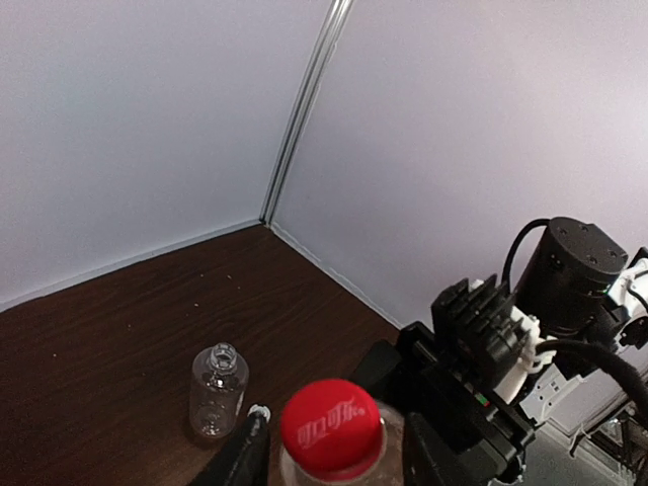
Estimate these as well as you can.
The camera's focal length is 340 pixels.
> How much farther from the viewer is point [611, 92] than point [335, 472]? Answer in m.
roughly 0.348 m
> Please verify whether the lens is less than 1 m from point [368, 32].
yes
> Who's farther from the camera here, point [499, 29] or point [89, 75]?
point [499, 29]
